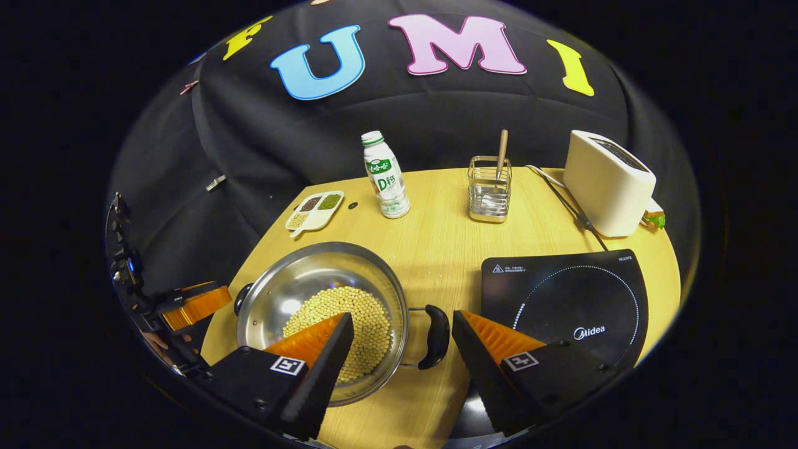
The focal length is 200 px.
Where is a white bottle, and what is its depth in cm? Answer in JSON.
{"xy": [385, 175], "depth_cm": 36.0}
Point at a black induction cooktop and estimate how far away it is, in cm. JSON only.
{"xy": [561, 294], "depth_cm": 16.8}
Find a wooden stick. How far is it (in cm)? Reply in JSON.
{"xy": [503, 147], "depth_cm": 32.9}
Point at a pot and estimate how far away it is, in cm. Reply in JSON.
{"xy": [298, 280], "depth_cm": 30.1}
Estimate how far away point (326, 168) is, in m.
0.682
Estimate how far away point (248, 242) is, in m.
0.736
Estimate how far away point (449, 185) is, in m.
0.480
